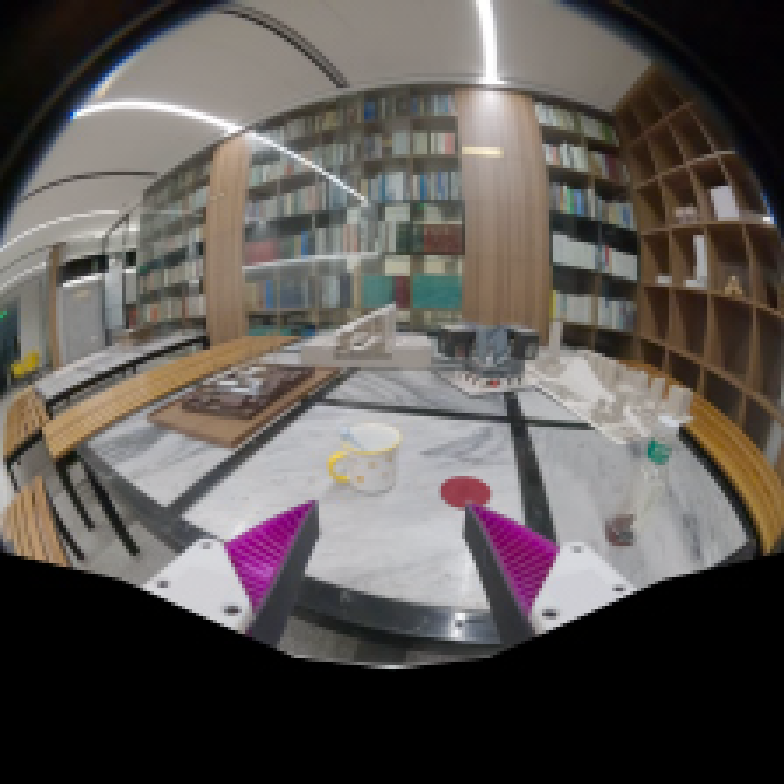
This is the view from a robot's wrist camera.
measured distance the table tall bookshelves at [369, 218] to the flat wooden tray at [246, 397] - 223.4 centimeters
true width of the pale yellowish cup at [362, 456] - 9.6 centimeters
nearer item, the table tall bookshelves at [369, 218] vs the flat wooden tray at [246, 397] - the flat wooden tray
